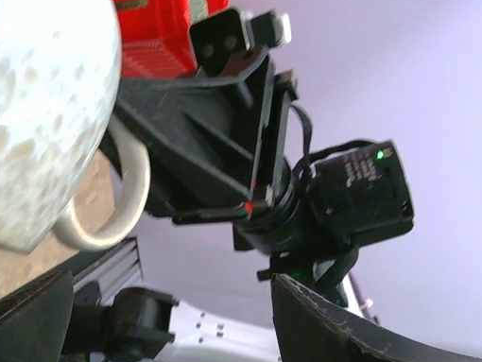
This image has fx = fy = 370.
one word, left or right: which side of the handle at (133, 156) is the mug at (1, 80) on in the picture?
left
Moving the mug at (1, 80) so it sits at the handle at (133, 156): farther from the camera, or closer to the camera?
farther
